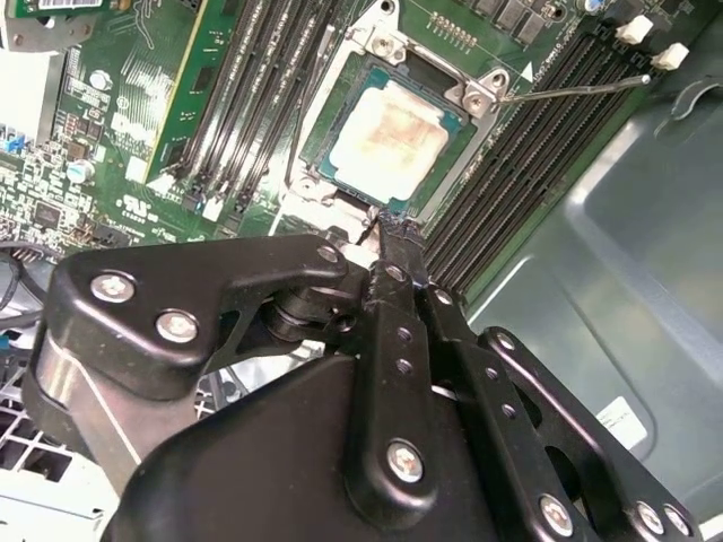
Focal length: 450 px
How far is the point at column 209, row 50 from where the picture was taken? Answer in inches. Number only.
6.5
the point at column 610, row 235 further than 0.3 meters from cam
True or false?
false
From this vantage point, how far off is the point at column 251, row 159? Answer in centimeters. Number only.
20.7
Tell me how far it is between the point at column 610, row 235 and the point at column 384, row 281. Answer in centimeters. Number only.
12.5
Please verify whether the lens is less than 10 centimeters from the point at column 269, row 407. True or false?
true
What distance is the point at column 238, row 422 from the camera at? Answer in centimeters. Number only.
6.2
